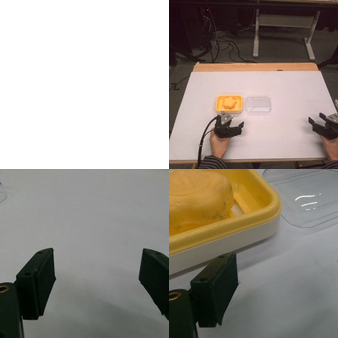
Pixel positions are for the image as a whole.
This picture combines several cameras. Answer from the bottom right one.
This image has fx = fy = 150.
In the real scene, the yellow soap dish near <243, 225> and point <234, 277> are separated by 40 millimeters, point to point.
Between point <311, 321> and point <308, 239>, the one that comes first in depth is point <311, 321>.
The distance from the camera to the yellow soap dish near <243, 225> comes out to 112 millimeters.
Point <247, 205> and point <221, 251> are 64 millimeters apart.
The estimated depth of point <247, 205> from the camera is 160 millimeters.
